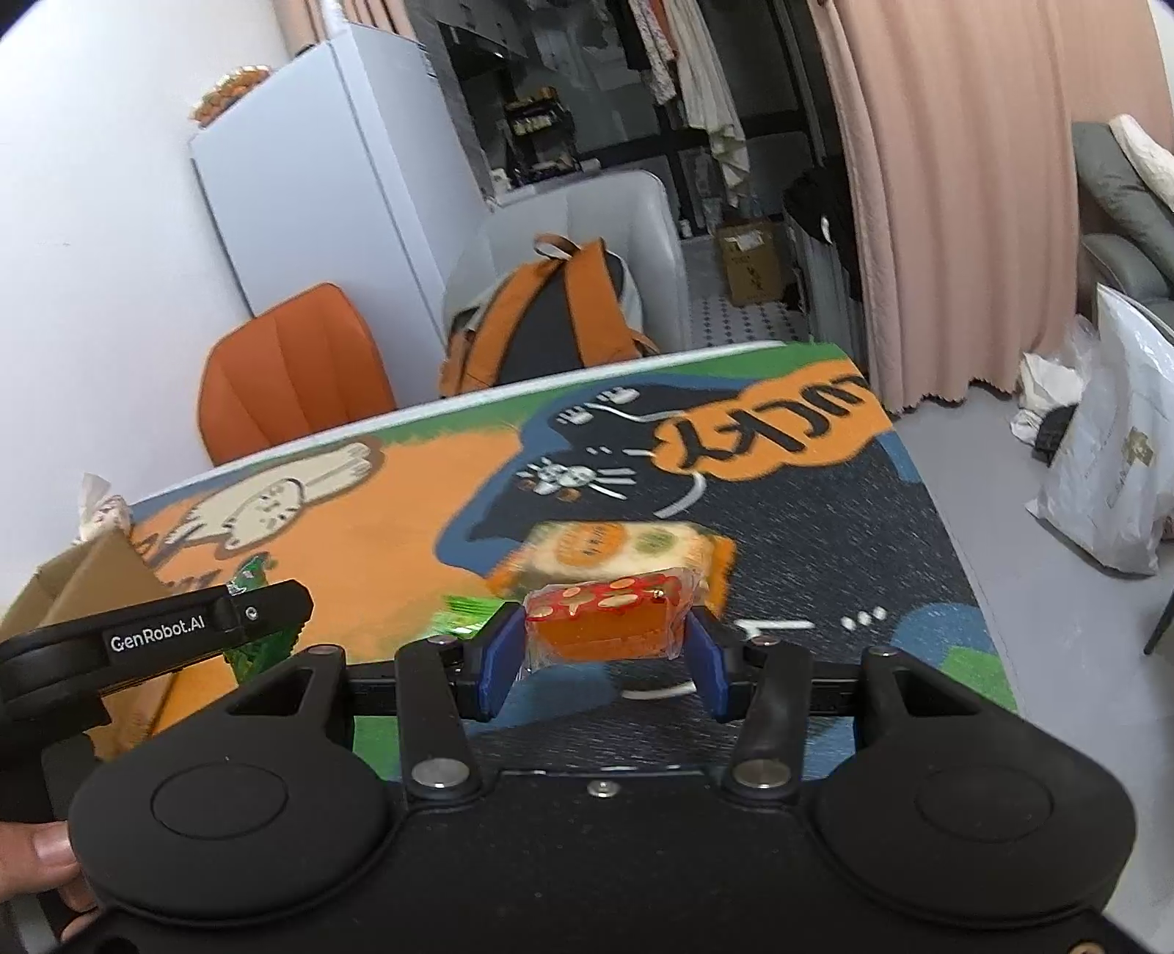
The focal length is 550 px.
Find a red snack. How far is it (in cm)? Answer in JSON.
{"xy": [605, 624], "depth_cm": 13.5}
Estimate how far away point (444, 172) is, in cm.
113.9
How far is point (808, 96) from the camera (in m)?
2.237
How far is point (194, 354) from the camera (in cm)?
98.4
